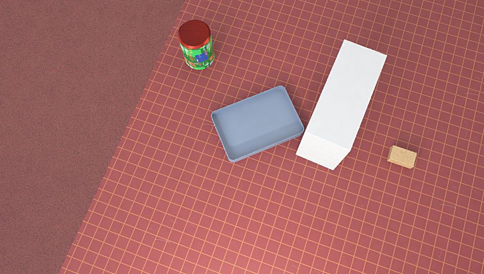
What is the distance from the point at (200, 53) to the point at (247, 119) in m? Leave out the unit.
0.19
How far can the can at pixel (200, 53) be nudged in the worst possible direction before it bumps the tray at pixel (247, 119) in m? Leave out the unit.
0.12
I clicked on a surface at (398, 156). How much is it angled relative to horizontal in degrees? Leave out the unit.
0
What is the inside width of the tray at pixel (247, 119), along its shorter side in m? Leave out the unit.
0.12
